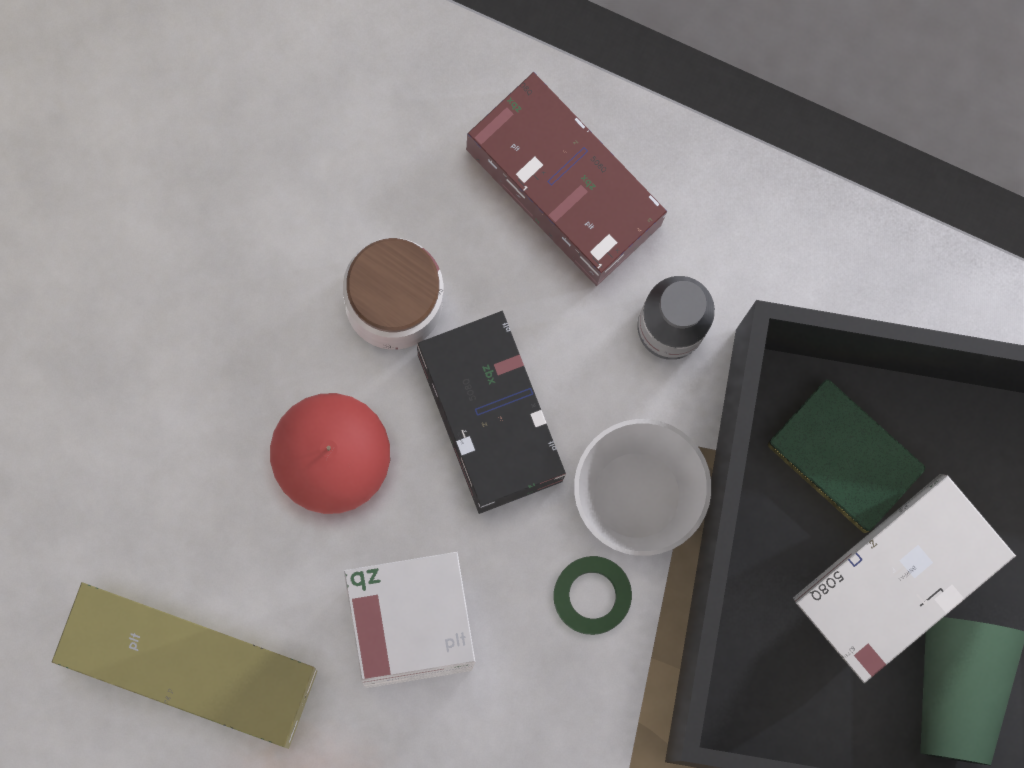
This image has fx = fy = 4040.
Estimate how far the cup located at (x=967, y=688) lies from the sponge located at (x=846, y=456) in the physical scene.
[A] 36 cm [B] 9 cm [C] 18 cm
[C]

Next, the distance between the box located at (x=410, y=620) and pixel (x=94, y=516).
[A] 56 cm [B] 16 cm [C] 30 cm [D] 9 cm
[C]

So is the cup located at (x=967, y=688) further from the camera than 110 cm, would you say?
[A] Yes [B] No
[A]

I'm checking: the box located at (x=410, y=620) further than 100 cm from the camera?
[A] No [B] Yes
[B]

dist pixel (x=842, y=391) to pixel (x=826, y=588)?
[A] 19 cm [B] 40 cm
[A]

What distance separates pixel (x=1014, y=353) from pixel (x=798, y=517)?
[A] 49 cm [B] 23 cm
[B]

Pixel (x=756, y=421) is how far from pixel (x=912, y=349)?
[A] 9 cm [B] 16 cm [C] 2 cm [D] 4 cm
[B]

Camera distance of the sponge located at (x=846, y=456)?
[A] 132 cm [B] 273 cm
[B]

